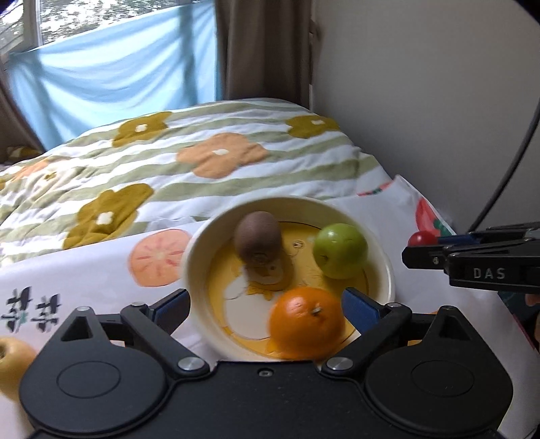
Operator: Before I pick it up, is the brown kiwi-like fruit at column 257, row 235 wider than 80 millimeters?
(A) Yes (B) No
Robot: B
